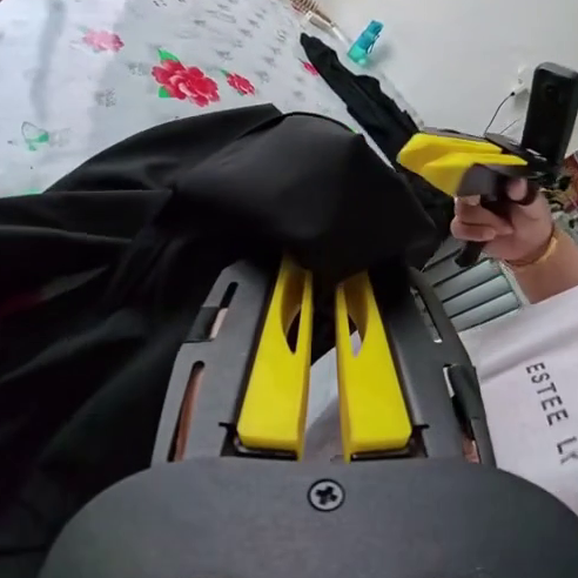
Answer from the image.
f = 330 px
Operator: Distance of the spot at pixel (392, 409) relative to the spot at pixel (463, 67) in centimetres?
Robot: 195.8cm
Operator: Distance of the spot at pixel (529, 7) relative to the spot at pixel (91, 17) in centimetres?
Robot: 191.2cm
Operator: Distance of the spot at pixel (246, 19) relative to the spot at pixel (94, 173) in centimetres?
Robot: 100.2cm
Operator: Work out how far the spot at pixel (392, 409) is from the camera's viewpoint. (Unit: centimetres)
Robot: 7.0cm
